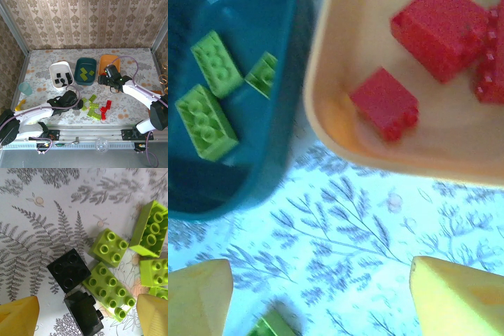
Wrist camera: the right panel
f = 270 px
### Do we move right or left to line up with the orange rounded plastic tray located at column 441, row 133?
Right

### what's the forward distance to the orange rounded plastic tray located at column 441, row 133 from the fingertips along the approach axis
Answer in centimeters.
12.7 centimeters

